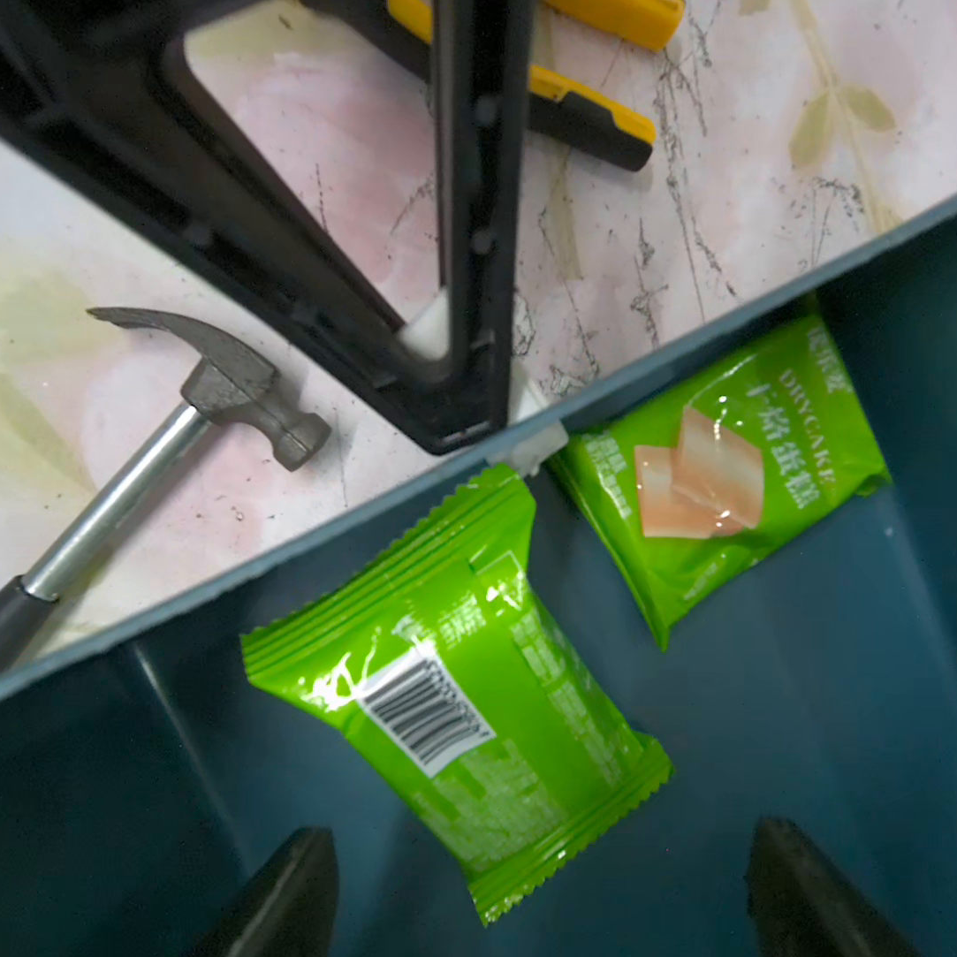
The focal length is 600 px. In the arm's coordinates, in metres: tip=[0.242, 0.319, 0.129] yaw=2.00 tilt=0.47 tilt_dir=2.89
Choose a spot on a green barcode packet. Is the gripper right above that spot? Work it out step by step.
Green barcode packet: at (459, 697)
Spot straight below the gripper: (510, 791)
Error right in the picture ≈ -0.011 m
Error up in the picture ≈ 0.021 m
Picture right, in the arm's axes = (cos(yaw), sin(yaw)) = (cos(2.00), sin(2.00)) = (-0.416, 0.909)
Picture up, in the arm's axes = (-sin(yaw), cos(yaw)) = (-0.909, -0.416)
Move = error right × picture right + error up × picture up = -0.011 × (-0.416, 0.909) + 0.021 × (-0.909, -0.416) = (-0.015, -0.019) m
Target = tip + move = (0.242, 0.319) + (-0.015, -0.019) = (0.227, 0.300) m
Distance to move = √((-0.015)² + (-0.019)²) = 0.024 m
Lined up (within 0.02 m)? 0.024 ≥ 0.02, so no
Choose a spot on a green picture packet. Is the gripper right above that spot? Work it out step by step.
Green picture packet: at (717, 477)
Spot straight below the gripper: (510, 791)
Error right in the picture ≈ 0.049 m
Error up in the picture ≈ 0.056 m
Picture right, in the arm's axes = (cos(yaw), sin(yaw)) = (cos(2.00), sin(2.00)) = (-0.416, 0.909)
Picture up, in the arm's axes = (-sin(yaw), cos(yaw)) = (-0.909, -0.416)
Move = error right × picture right + error up × picture up = 0.049 × (-0.416, 0.909) + 0.056 × (-0.909, -0.416) = (-0.071, 0.021) m
Target = tip + move = (0.242, 0.319) + (-0.071, 0.021) = (0.171, 0.340) m
Distance to move = √((-0.071)² + 0.021²) = 0.074 m
Lined up (within 0.02 m)? 0.074 ≥ 0.02, so no
